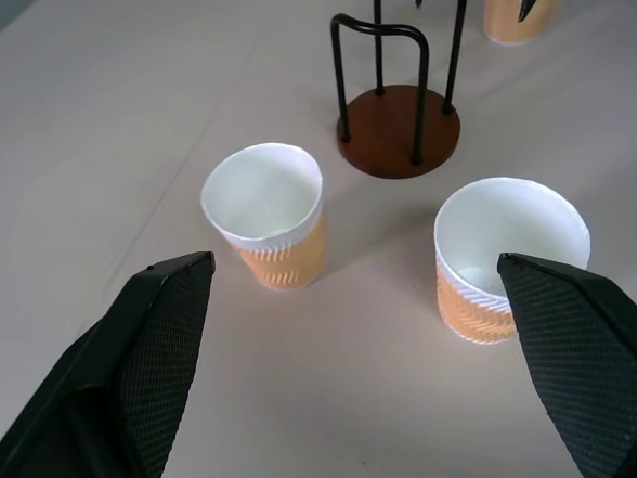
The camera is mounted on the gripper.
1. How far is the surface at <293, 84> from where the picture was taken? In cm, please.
41.0
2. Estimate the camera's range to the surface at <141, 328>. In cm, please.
6.5
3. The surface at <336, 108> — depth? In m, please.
0.385
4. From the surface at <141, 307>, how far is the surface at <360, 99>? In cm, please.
35.0
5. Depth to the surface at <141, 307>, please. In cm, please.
6.9
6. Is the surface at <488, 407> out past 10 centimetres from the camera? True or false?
True
